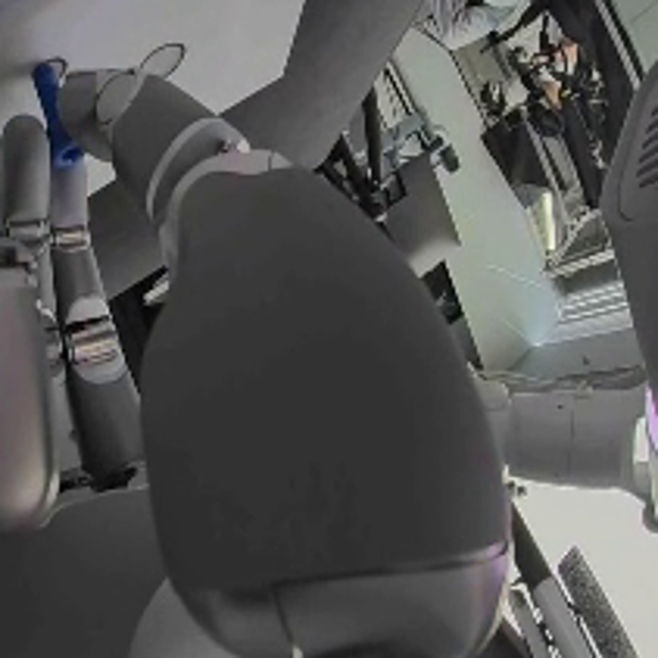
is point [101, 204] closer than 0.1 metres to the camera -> no
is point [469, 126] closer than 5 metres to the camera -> yes
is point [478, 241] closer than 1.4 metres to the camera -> no
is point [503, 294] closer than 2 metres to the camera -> no
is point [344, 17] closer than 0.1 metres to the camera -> no
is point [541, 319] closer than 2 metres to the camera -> no
